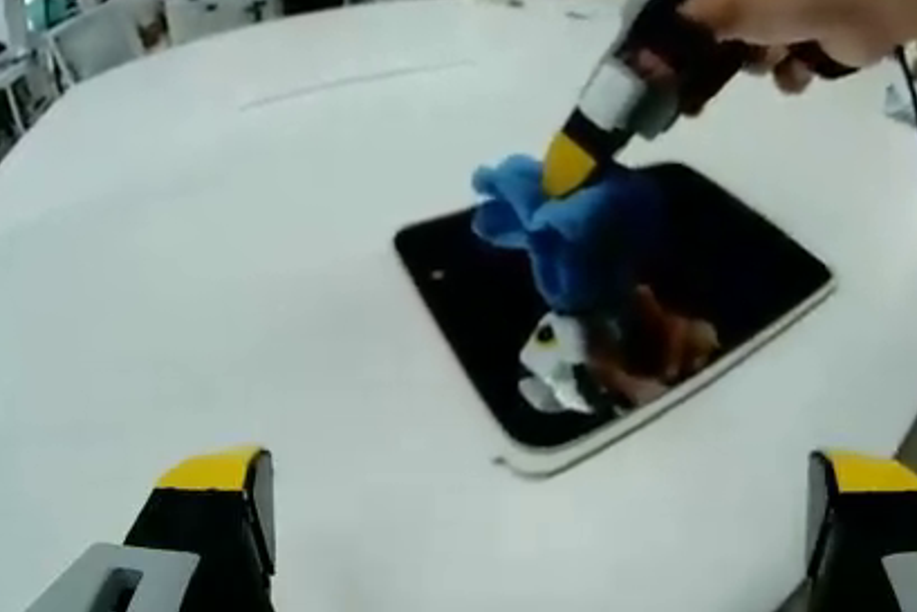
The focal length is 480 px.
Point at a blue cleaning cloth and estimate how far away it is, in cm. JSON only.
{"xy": [588, 236], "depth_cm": 23.1}
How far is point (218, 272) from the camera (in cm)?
23.8
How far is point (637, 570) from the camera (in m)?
0.132
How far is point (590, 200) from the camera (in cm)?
24.0
